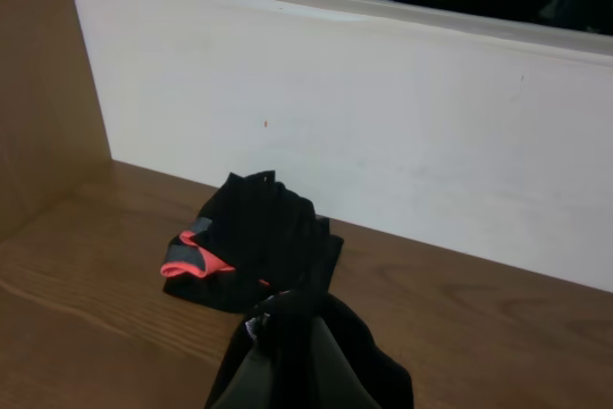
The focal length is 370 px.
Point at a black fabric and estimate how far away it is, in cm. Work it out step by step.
Location: (267, 234)
Edge pixels: (233, 312), (291, 191)
Size in pixels = sqrt((291 - 233)^2 + (312 - 191)^2) = 134 px
Physical size: about 20.7 cm
Distance = focal length * physical size / size in pixels = 370 * 20.7 / 134 = 57.2 cm
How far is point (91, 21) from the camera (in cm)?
63.7
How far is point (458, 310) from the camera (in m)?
0.580
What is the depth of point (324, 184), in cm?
68.7
